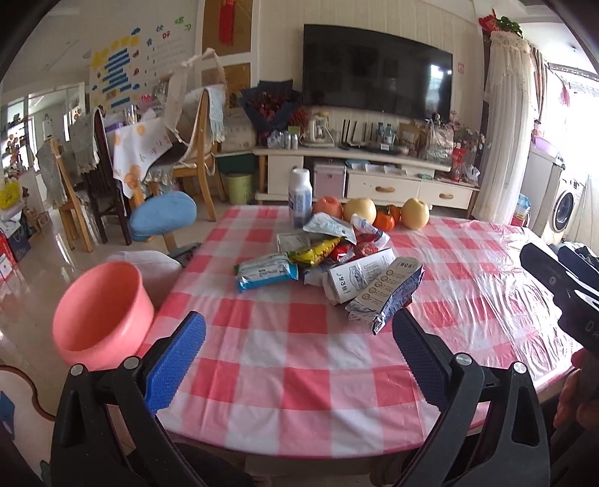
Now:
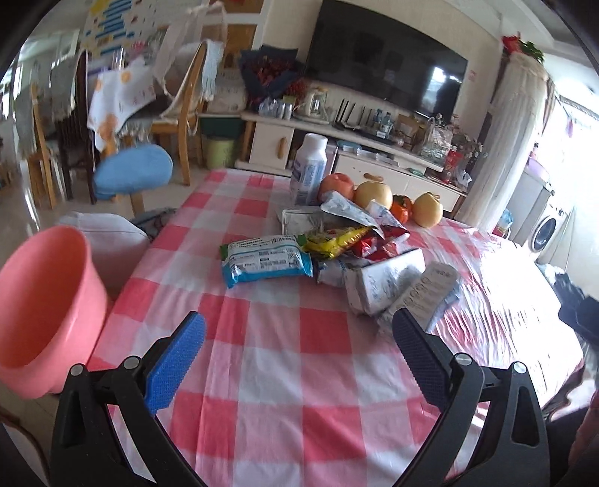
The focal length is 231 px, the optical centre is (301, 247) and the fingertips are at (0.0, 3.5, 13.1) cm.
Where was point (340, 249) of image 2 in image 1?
[319, 257]
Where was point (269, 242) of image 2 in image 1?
[266, 258]
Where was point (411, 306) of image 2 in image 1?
[375, 295]
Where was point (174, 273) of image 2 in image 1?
[201, 287]
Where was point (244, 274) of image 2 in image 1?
[249, 282]
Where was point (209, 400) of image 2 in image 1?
[221, 363]
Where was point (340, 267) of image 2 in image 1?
[321, 271]
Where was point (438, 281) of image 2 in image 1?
[401, 272]
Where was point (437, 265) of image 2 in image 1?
[403, 259]
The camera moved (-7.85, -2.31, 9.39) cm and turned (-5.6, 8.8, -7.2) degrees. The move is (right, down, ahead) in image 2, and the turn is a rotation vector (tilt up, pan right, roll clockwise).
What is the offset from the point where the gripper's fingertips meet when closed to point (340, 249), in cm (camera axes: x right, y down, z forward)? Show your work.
In image 1: (319, 257)
Lens distortion: small
Without the rotation = (319, 257) rotated by (5.6, -8.8, 7.2) degrees = (284, 234)
Disparity in x = 284 − 340 = -56 px
Pixels from centre = 284 − 301 = -17 px
Depth = (focal length × move right − pixels from centre × move ahead) ÷ disparity = (231 × (-7.85) − (-17) × 9.39) ÷ (-56) = (-1813.35 − (-159.63)) ÷ (-56) = -1653.72 ÷ (-56) = 29.5 cm
Right of the camera = (x − centre x) × depth ÷ focal length = (340 − 301) × 29.5 ÷ 231 = 5.0 cm
Down from the camera = (y − centre y) × depth ÷ focal length = (249 − 247) × 29.5 ÷ 231 = 0.3 cm
Offset = (right, down, depth) − fingertips = (5.0, 0.3, 29.5) − (0.0, 3.5, 13.1) = (5.0, -3.2, 16.4) cm
Between the fingers? no
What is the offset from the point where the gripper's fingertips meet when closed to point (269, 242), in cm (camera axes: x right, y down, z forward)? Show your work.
In image 1: (266, 258)
Lens distortion: small
Without the rotation = (266, 258) rotated by (5.6, -8.8, 7.2) degrees = (229, 228)
Disparity in x = 229 − 269 = -40 px
Pixels from centre = 229 − 301 = -72 px
Depth = (focal length × move right − pixels from centre × move ahead) ÷ disparity = (231 × (-7.85) − (-72) × 9.39) ÷ (-40) = (-1813.35 − (-676.08)) ÷ (-40) = -1137.27 ÷ (-40) = 28.4 cm
Right of the camera = (x − centre x) × depth ÷ focal length = (269 − 301) × 28.4 ÷ 231 = -3.9 cm
Down from the camera = (y − centre y) × depth ÷ focal length = (242 − 247) × 28.4 ÷ 231 = -0.6 cm
Offset = (right, down, depth) − fingertips = (-3.9, -0.6, 28.4) − (0.0, 3.5, 13.1) = (-3.9, -4.1, 15.3) cm
Between the fingers? no
